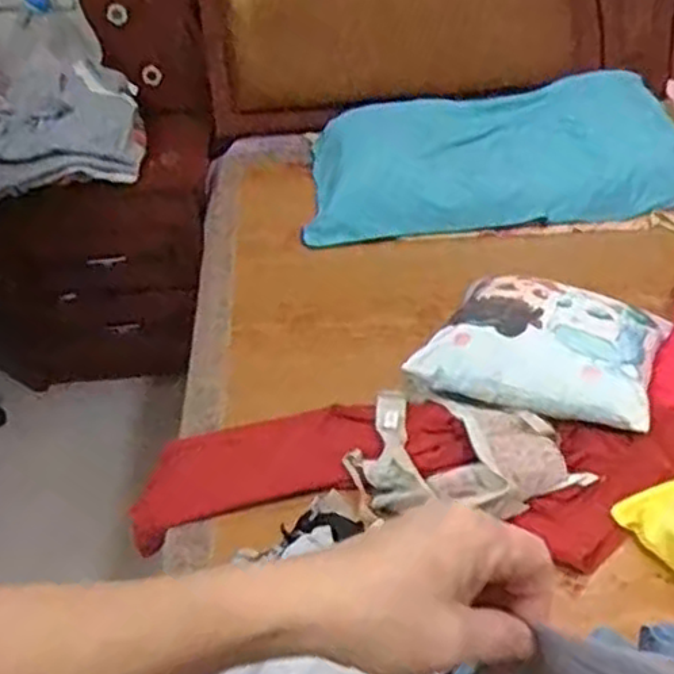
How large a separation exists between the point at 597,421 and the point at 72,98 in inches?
47.48

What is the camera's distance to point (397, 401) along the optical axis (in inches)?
43.51

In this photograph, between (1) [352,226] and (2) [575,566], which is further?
(1) [352,226]

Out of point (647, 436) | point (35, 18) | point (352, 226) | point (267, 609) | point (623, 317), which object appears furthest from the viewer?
point (35, 18)

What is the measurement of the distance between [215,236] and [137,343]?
1.365 ft

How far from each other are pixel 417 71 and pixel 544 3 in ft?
1.165

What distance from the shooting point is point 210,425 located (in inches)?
44.68

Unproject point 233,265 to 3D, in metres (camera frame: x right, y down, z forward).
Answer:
(-0.173, -0.119, 1.452)

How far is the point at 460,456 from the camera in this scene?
3.357 feet

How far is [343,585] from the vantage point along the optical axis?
0.337m

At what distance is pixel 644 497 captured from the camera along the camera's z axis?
0.960m

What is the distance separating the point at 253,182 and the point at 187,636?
1.346 m

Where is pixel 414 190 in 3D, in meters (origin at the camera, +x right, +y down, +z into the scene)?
(0.141, -0.265, 1.568)

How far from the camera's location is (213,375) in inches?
48.09

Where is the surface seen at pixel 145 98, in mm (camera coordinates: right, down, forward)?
(-398, -497, 1822)

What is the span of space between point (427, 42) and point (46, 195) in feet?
3.105

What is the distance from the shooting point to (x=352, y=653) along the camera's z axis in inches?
13.29

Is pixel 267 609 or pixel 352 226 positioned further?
pixel 352 226

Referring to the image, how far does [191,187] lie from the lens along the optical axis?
1816mm

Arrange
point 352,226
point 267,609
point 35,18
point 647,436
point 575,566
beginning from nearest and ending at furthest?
point 267,609 → point 575,566 → point 647,436 → point 352,226 → point 35,18

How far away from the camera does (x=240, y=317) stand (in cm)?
135.1

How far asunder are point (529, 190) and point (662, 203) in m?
0.231

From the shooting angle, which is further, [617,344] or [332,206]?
[332,206]
